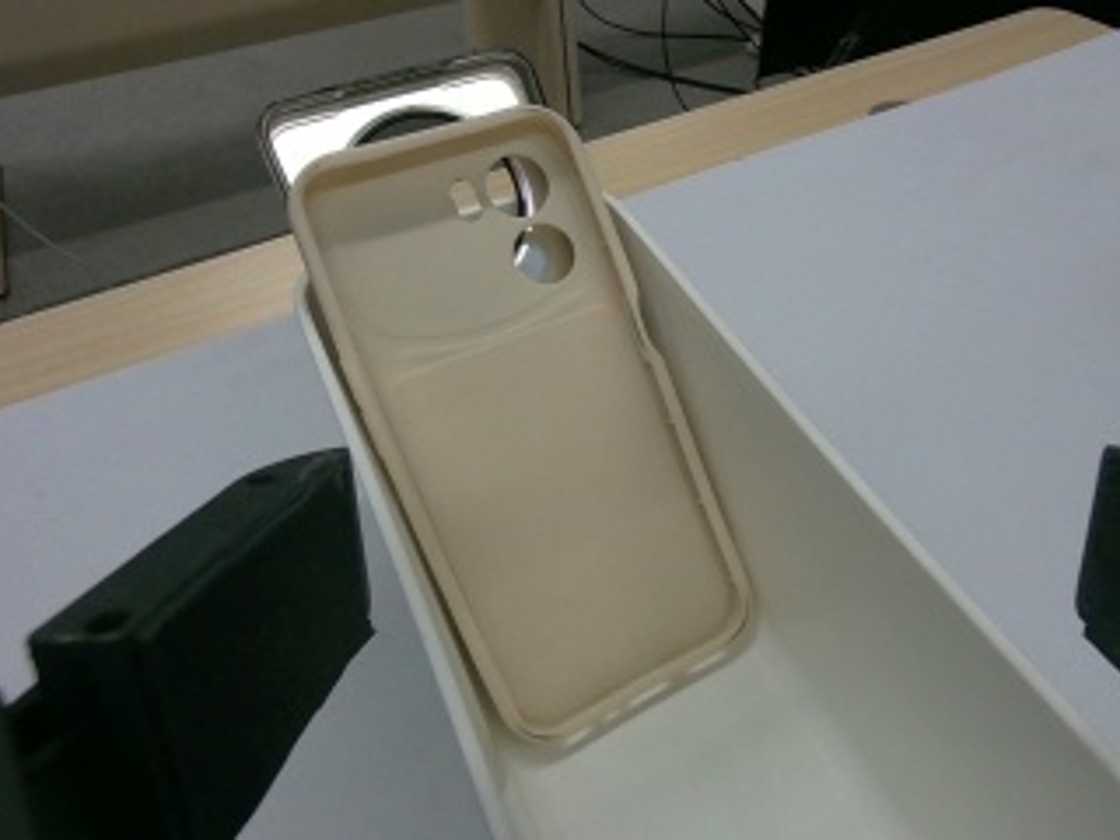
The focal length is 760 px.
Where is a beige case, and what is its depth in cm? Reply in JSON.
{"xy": [474, 285], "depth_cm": 21.3}
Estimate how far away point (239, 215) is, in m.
1.61
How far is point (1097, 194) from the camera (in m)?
0.41
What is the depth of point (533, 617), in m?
0.21
